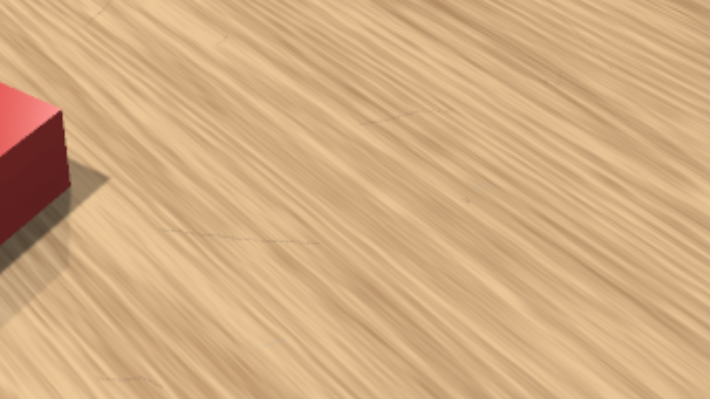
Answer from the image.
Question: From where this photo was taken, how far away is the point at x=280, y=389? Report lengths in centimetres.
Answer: Roughly 21.3 centimetres.

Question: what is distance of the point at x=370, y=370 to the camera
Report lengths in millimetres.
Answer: Roughly 219 millimetres.

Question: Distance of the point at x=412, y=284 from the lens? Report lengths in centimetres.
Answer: Roughly 23.9 centimetres.

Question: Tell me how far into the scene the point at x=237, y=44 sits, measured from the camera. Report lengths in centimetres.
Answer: Roughly 30.4 centimetres.

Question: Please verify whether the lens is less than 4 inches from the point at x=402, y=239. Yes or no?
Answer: No.

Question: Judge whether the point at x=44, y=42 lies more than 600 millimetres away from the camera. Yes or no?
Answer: No.

